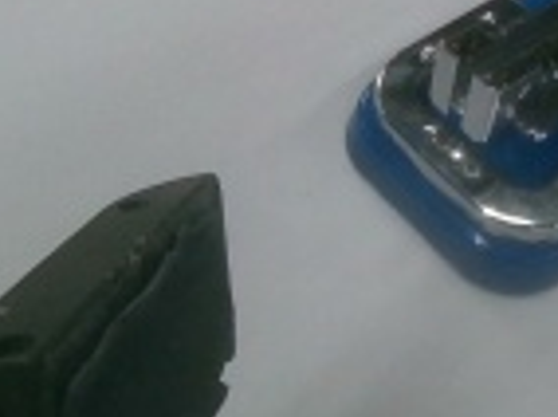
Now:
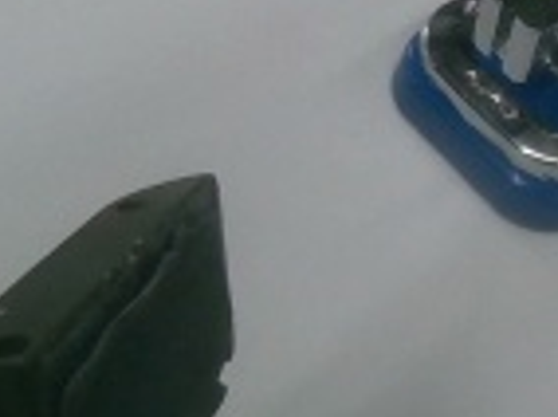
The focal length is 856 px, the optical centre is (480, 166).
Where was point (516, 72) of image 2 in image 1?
[477, 130]
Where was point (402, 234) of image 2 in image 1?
[361, 303]
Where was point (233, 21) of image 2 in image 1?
[176, 72]
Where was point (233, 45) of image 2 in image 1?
[176, 99]
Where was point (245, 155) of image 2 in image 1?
hidden
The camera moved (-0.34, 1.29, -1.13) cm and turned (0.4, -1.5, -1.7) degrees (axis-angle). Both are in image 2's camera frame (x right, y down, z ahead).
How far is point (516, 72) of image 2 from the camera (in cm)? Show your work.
In image 1: (477, 130)
Lens distortion: small
With the camera's turn undone = (477, 130) rotated by (-0.4, 1.5, 1.7) degrees = (500, 136)
Parallax in y = 136 - 72 = 64 px
Pixels from centre = 136 - 166 = -30 px
Depth = (focal length * move down - pixels from centre * move ahead) / parallax = (856 * 1.29 - (-30) * (-1.13)) / 64 = (1104.24 - 33.9) / 64 = 1070.34 / 64 = 16.7 cm
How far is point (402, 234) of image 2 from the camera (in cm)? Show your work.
In image 1: (361, 303)
Lens distortion: small
With the camera's turn undone = (361, 303) rotated by (-0.4, 1.5, 1.7) degrees = (380, 305)
Parallax in y = 305 - 234 = 71 px
Pixels from centre = 305 - 166 = 139 px
Depth = (focal length * move down - pixels from centre * move ahead) / parallax = (856 * 1.29 - 139 * (-1.13)) / 71 = (1104.24 - (-157.07)) / 71 = 1261.31 / 71 = 17.8 cm
